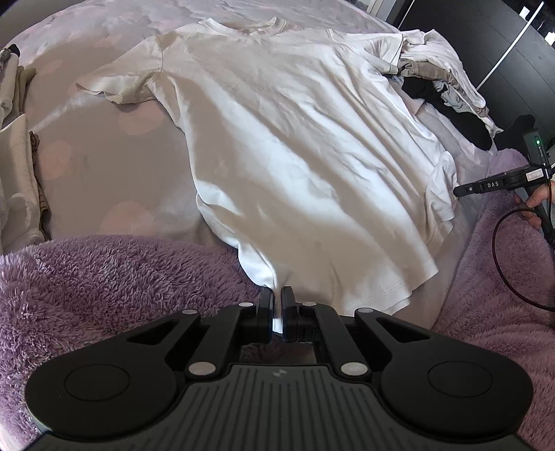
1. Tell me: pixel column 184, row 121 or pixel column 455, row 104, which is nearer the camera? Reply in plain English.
Pixel column 184, row 121, by the look of it.
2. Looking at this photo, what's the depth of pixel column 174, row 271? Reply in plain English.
It's roughly 162mm from the lens.
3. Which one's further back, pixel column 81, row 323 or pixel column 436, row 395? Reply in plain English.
Pixel column 81, row 323 is the farther one.
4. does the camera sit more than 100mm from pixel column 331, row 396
no
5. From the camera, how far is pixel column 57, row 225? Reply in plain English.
I'd say 226mm.
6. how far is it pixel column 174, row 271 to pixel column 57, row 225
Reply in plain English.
Roughly 210mm in a straight line.
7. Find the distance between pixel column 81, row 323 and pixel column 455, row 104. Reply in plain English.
My estimate is 772mm.
